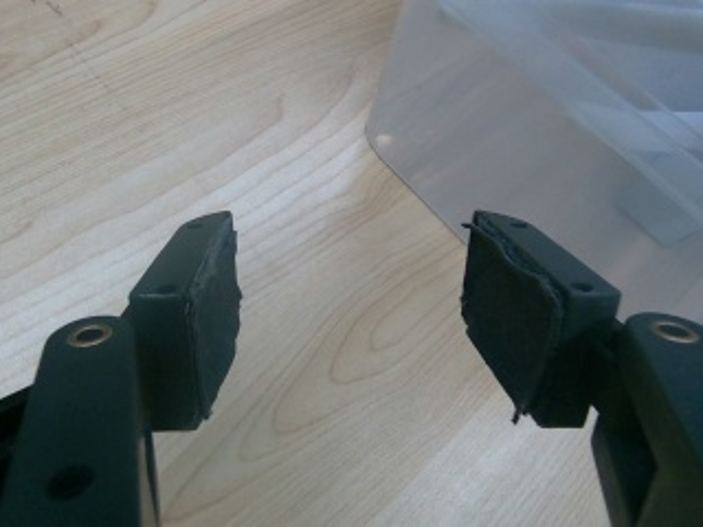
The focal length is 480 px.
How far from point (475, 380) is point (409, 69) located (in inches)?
5.21

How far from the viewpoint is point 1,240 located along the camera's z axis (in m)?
0.183

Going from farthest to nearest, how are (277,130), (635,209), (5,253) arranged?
(277,130), (5,253), (635,209)

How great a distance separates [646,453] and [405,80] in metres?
0.172

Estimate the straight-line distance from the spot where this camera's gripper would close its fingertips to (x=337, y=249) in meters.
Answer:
0.104

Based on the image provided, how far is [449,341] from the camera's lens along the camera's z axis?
0.683ft

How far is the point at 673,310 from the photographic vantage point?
0.560ft

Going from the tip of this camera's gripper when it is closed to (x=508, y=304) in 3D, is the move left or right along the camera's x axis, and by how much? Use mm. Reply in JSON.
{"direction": "right", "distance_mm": 27}

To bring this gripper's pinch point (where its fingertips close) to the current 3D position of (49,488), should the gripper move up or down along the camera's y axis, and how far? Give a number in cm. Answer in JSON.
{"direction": "down", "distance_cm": 2.2}

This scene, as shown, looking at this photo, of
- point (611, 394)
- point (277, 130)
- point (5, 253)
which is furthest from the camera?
point (277, 130)

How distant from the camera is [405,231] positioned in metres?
0.228

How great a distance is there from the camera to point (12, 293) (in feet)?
0.574

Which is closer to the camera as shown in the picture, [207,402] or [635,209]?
[207,402]

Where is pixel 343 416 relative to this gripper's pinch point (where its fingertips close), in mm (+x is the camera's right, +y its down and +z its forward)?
(-6, 57, 72)

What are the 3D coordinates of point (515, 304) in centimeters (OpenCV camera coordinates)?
(3.0, 0.8, 9.1)

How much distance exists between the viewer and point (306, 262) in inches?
8.22

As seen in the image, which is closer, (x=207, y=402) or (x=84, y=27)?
(x=207, y=402)

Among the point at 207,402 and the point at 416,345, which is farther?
the point at 416,345

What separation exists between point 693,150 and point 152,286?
0.148 metres

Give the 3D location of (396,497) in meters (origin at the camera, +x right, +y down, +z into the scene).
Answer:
(0.016, 0.086, 0.176)

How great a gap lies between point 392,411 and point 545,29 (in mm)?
143

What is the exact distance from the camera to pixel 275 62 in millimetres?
257

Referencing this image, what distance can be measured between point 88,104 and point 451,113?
0.169 meters

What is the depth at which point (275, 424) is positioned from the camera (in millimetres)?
177

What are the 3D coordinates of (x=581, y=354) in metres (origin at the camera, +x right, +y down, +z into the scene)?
(0.038, 0.015, 0.081)

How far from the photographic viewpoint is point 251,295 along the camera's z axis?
197 millimetres

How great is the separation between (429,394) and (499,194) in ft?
0.284
